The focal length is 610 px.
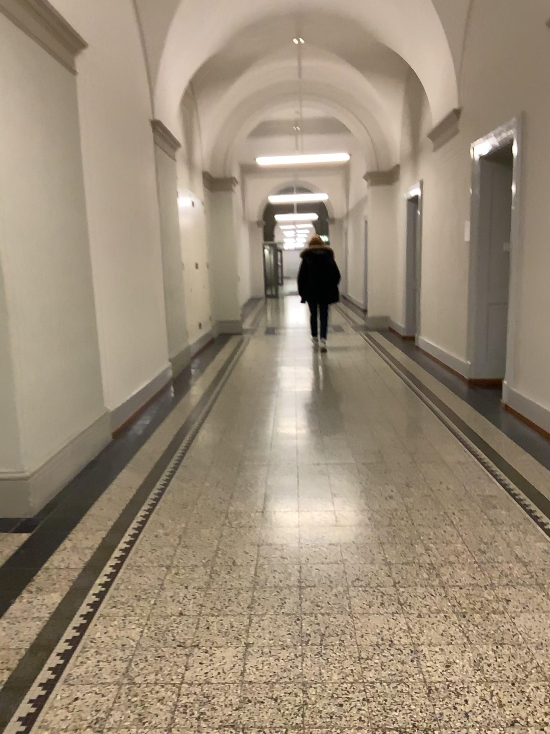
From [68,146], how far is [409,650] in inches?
149

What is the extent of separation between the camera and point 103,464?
423cm

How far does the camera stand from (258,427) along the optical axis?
16.3ft

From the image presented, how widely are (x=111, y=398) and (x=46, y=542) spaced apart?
200 centimetres

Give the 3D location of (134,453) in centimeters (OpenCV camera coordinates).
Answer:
(-102, 69, 445)

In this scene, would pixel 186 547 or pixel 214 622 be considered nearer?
pixel 214 622

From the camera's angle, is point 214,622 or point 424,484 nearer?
point 214,622

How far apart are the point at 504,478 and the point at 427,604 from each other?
1648 millimetres

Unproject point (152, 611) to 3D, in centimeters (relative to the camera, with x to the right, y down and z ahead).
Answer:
(-49, 101, 246)

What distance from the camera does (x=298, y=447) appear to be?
4.48 metres

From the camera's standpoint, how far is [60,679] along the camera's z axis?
2.06 metres

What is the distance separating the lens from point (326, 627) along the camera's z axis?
7.57ft

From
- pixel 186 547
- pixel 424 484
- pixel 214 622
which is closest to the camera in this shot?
pixel 214 622

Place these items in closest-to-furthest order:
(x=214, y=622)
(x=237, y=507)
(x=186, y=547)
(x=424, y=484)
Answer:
1. (x=214, y=622)
2. (x=186, y=547)
3. (x=237, y=507)
4. (x=424, y=484)

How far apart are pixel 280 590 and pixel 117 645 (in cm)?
70

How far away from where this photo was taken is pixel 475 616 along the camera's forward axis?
7.70 feet

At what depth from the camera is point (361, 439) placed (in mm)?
4629

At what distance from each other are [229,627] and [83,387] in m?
2.54

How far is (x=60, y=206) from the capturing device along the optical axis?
4074 millimetres

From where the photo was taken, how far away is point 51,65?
396 cm

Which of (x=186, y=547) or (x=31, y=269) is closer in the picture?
(x=186, y=547)

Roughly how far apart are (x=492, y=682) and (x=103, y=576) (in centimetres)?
166

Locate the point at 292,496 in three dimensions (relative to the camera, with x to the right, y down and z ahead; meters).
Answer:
(0.11, 0.82, 3.63)
